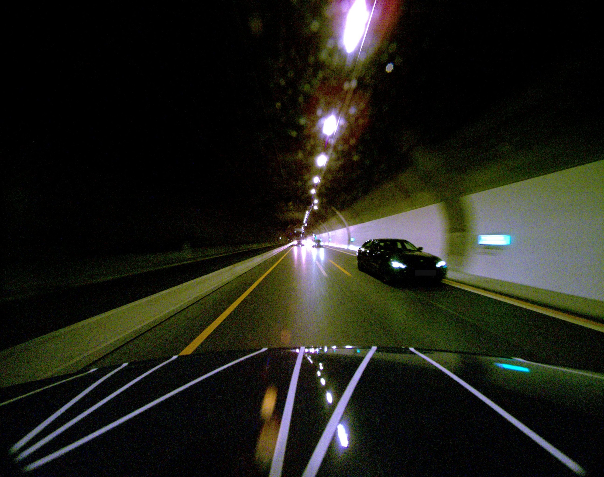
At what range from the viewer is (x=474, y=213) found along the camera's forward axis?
7.93m

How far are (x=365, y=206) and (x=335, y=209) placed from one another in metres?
10.2

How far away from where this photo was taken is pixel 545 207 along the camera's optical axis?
5611 mm

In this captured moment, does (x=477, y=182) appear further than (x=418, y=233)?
No

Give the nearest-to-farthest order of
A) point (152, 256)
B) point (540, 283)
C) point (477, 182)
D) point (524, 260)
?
point (540, 283)
point (524, 260)
point (477, 182)
point (152, 256)

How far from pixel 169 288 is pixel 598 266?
1188 cm

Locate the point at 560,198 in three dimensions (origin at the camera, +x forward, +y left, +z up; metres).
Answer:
(5.27, -6.38, 1.05)

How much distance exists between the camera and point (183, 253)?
18.0m

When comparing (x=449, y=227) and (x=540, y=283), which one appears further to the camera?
(x=449, y=227)

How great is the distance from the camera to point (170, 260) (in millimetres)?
16122

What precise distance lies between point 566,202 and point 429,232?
5.77 meters

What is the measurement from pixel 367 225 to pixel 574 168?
15708 millimetres

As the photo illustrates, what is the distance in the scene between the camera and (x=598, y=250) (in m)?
4.69

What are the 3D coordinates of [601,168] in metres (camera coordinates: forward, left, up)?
(4.44, -6.24, 1.50)

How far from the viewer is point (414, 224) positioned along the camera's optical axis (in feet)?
40.0

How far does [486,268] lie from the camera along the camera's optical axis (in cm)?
739

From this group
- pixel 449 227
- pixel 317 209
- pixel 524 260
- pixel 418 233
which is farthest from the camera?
pixel 317 209

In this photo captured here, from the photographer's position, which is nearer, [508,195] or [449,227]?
[508,195]

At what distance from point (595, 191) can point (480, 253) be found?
345 cm

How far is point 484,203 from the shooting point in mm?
7384

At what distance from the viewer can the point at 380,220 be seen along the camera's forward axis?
17035 millimetres

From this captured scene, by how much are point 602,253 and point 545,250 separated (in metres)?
1.07

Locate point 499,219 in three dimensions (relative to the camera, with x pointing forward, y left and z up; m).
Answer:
(7.01, -6.47, 0.70)
